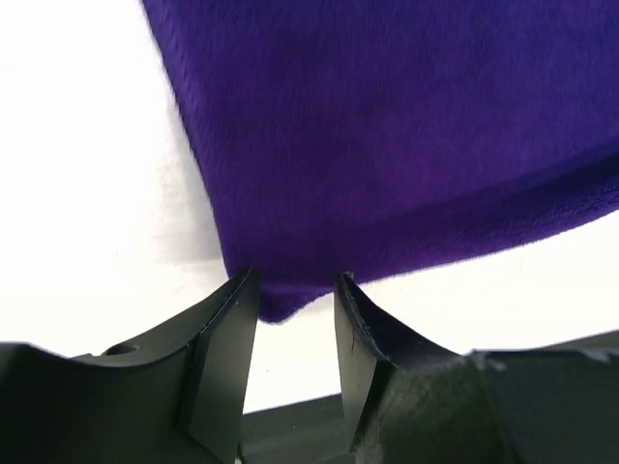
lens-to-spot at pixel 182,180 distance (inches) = 5.4
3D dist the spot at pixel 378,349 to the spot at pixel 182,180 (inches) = 3.7
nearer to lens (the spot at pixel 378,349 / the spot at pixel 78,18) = spot at pixel 378,349
